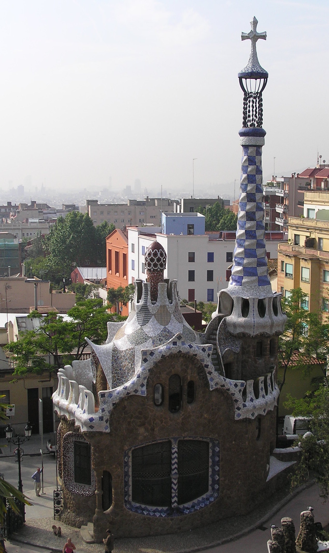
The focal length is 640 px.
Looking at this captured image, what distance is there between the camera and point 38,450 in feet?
93.6

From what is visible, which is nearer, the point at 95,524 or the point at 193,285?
the point at 95,524

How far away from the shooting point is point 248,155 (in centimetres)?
2291

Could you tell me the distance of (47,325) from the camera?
3127cm

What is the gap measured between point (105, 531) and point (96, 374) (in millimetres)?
5219

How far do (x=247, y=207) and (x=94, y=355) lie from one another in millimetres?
7574

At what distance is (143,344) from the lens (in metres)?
21.3

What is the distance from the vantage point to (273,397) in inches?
888

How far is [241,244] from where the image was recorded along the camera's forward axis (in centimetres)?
2314

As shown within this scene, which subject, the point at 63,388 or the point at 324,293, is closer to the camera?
the point at 63,388

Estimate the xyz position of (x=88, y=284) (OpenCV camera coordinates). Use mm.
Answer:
(-8983, 979, 75625)

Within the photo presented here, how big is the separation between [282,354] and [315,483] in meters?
8.07

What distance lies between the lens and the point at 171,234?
61156 millimetres

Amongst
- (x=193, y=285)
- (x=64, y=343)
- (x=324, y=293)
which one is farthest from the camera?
(x=193, y=285)

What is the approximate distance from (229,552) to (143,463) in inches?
146

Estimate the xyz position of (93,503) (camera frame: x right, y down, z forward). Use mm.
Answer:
(-2308, 7339, 20703)

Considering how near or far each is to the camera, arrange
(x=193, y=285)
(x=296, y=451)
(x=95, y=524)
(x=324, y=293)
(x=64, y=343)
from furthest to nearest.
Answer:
(x=193, y=285) > (x=324, y=293) > (x=64, y=343) > (x=296, y=451) > (x=95, y=524)

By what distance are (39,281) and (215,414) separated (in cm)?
3683

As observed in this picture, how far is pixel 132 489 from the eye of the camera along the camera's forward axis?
2052 cm

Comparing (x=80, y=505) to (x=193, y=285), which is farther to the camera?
(x=193, y=285)

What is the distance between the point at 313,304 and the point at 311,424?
20.4 m

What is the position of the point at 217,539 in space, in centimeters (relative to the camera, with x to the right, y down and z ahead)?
(169, 830, 2020)

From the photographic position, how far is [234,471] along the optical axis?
2139 centimetres
